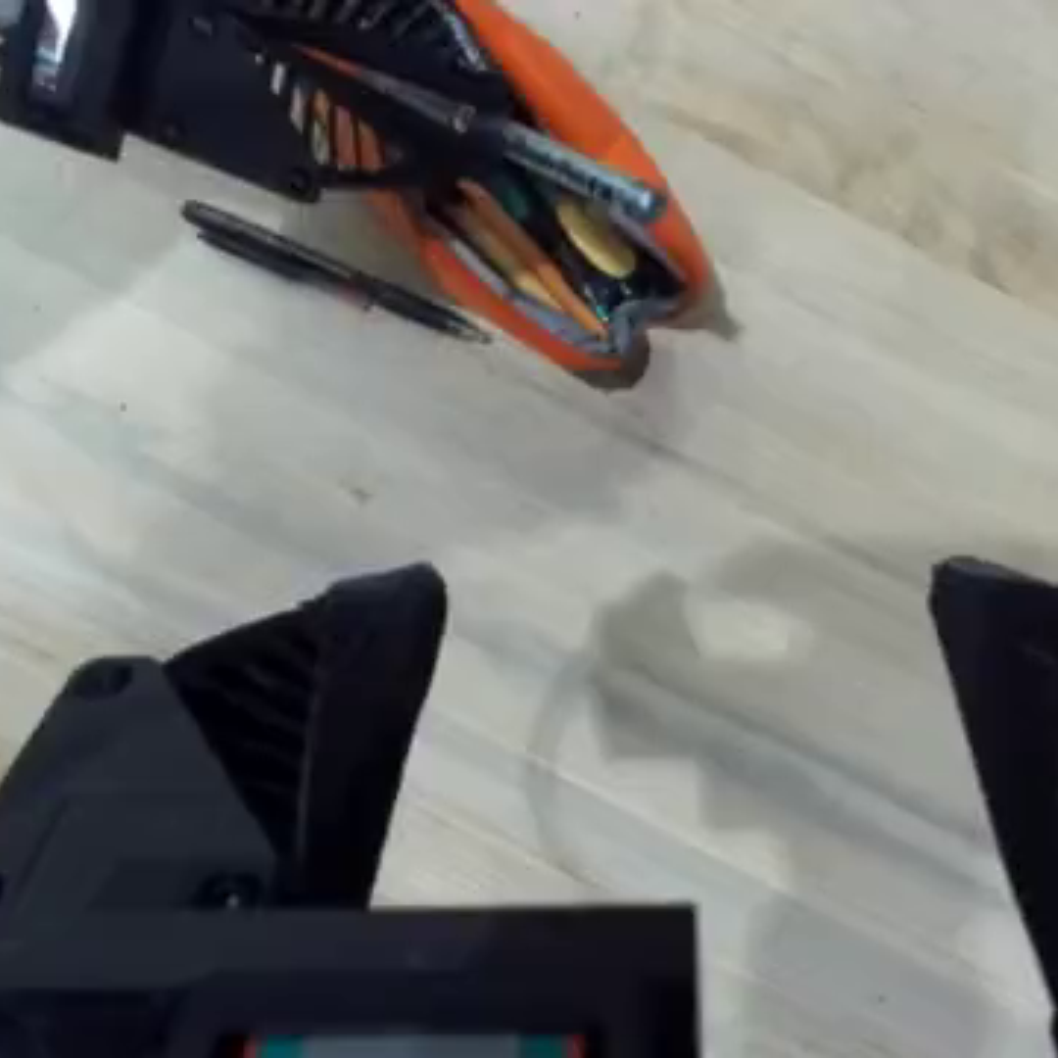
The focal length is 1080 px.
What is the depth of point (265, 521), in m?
0.481
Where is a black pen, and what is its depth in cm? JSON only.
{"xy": [245, 239], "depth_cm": 47.4}
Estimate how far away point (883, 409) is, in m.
0.479
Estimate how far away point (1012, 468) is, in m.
0.478
